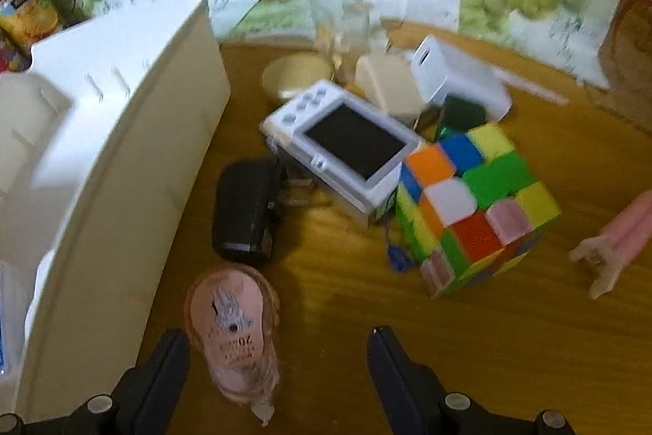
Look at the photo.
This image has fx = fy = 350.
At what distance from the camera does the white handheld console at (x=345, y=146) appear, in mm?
Its depth is about 181 millimetres.
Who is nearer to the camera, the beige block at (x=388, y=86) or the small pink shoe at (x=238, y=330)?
Closer: the small pink shoe
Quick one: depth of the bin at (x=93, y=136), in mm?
It's 273 millimetres away.
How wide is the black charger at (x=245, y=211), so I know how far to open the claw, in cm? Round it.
Best guess: 4 centimetres.
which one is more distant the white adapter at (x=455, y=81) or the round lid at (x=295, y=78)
The round lid is deeper.
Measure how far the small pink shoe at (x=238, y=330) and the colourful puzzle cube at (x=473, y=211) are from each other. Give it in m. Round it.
About 0.11 metres.
